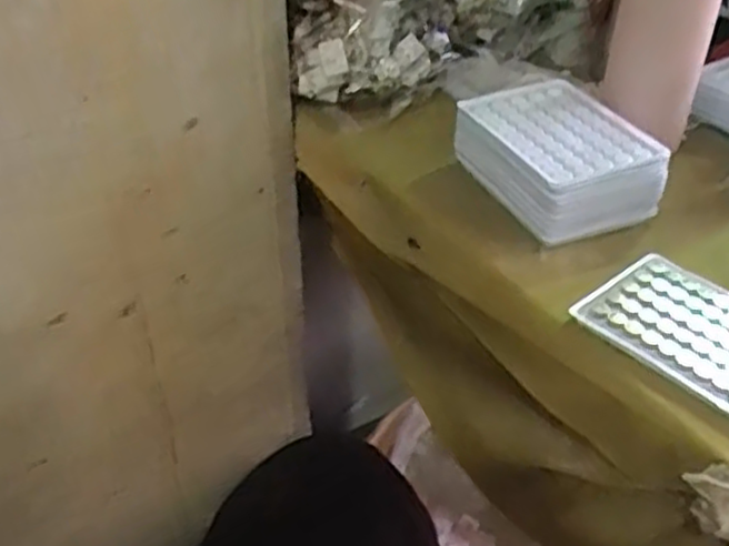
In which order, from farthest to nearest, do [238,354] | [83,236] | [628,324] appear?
[238,354], [83,236], [628,324]

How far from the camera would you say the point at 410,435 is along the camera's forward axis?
1.105 metres

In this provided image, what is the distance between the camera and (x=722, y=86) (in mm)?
666

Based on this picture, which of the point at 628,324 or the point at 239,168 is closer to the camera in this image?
the point at 628,324

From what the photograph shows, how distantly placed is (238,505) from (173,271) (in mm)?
300

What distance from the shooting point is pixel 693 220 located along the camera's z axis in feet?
1.912

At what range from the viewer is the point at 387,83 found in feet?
2.274

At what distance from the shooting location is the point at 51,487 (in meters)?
0.755

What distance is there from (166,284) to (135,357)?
0.246 feet

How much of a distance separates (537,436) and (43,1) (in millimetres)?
419

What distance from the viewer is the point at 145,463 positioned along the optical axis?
798 millimetres

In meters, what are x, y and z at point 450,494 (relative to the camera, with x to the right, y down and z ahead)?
(0.116, 0.299, 1.108)

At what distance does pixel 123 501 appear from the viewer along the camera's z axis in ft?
2.649

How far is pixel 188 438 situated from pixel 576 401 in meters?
0.460

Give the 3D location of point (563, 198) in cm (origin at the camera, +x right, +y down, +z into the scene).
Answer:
(12.7, -4.8, 51.8)

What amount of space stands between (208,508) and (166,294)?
282 millimetres

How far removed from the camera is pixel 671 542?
0.476m

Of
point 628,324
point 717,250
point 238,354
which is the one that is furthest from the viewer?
point 238,354

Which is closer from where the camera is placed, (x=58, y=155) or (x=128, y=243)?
(x=58, y=155)

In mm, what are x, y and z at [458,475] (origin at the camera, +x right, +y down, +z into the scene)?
(127, 274, 1107)

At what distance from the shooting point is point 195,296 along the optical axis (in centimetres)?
71.9

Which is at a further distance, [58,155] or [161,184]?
[161,184]

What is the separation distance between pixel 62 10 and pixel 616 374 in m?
0.406
